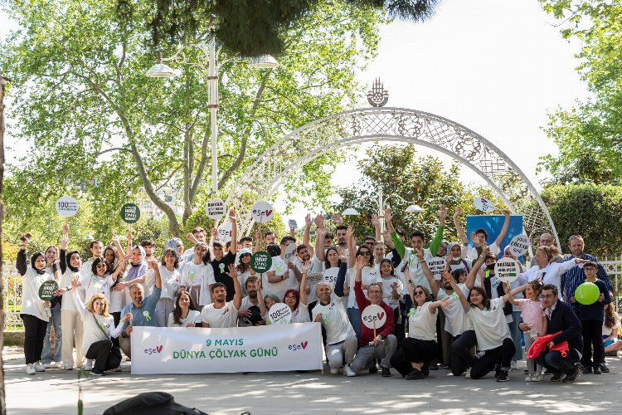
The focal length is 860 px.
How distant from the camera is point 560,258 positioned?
11812 millimetres

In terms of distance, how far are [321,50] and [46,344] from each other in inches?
639

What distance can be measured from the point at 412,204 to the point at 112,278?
62.1ft

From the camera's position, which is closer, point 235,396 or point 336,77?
point 235,396

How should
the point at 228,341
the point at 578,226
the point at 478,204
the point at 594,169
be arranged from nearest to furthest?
1. the point at 228,341
2. the point at 478,204
3. the point at 578,226
4. the point at 594,169

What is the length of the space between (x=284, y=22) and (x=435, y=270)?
14.2 feet

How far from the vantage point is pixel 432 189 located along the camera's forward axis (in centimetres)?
3027

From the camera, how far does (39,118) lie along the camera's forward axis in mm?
25422

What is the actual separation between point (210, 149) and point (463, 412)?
20635 mm

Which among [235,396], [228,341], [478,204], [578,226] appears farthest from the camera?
[578,226]

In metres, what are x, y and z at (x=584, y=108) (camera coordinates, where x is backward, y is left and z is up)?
(-28.48, -9.10, 3.30)

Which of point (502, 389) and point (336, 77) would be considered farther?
point (336, 77)

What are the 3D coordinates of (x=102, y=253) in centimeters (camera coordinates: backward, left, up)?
(-1298, 317, -70)

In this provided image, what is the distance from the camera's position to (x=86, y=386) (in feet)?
34.8

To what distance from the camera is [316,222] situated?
42.7 ft

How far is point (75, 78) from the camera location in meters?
25.9

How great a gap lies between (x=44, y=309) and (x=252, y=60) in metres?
5.05

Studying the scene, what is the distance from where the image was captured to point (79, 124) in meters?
26.2

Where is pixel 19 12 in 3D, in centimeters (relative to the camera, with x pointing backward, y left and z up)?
(-2536, 864, 576)

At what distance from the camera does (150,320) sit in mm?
12242

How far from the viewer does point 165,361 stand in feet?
38.4

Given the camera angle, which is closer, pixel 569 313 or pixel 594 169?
pixel 569 313

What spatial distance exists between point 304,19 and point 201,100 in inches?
656
